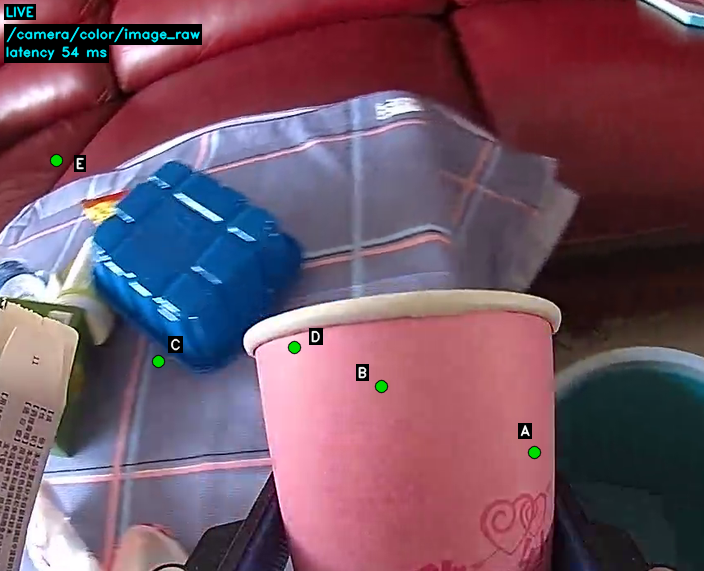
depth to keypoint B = 8.0 centimeters.
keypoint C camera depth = 35.7 centimeters.
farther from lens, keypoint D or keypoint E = Keypoint E.
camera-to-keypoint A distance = 8.1 centimeters.
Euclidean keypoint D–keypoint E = 98.6 centimeters.
